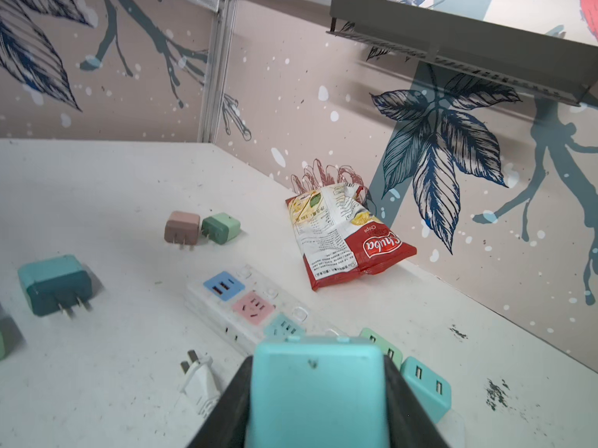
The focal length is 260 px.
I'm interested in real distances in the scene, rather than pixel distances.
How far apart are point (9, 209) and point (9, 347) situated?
20.9 cm

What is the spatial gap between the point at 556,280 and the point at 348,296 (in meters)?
0.417

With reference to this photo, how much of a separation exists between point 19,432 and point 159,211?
0.295 meters

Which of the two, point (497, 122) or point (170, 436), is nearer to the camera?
point (170, 436)

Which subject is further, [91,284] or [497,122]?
[497,122]

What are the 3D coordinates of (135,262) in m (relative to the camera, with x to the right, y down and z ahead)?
(-0.197, 0.044, 0.333)

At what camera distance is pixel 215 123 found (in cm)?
85.7

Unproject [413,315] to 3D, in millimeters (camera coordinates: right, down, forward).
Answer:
(183, 136, 403)

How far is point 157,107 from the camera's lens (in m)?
0.730

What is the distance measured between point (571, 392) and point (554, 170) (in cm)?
33.7

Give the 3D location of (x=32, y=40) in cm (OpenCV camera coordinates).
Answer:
(-48.9, -31.7, 51.3)

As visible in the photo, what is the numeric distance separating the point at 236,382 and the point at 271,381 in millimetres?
13

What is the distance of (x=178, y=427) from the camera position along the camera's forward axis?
8.18 inches

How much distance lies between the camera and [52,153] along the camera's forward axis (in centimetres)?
49.3

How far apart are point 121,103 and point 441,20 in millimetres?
704

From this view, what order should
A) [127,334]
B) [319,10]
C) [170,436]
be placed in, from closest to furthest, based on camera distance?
[170,436]
[127,334]
[319,10]

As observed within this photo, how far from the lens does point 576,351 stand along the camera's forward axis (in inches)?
18.05

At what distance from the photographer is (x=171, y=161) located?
621 mm

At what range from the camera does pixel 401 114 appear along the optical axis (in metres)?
0.559

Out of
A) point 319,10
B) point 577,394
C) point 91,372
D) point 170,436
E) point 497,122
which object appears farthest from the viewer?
point 319,10

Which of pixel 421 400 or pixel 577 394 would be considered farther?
pixel 577 394

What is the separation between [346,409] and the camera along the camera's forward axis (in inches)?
2.80

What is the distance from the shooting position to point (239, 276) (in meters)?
0.318
